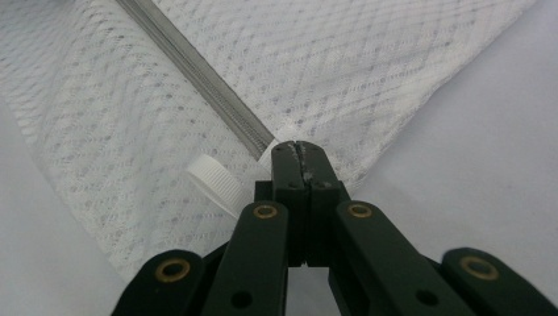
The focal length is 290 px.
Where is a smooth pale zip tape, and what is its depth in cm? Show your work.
Location: (212, 178)
Edges: (209, 196), (230, 173)
Apparent span = sqrt((230 - 209)^2 + (196 - 173)^2) = 31 px
True span: about 1.0 cm
Depth = focal length * true span / apparent span = 290 * 1.0 / 31 = 9.4 cm
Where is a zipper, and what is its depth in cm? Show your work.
Location: (246, 127)
Edges: (188, 79), (207, 62)
Apparent span = sqrt((207 - 188)^2 + (79 - 62)^2) = 25 px
True span: about 1.1 cm
Depth = focal length * true span / apparent span = 290 * 1.1 / 25 = 12.8 cm
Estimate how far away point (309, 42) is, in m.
0.128
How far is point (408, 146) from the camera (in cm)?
10.7
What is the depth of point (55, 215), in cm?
12.0
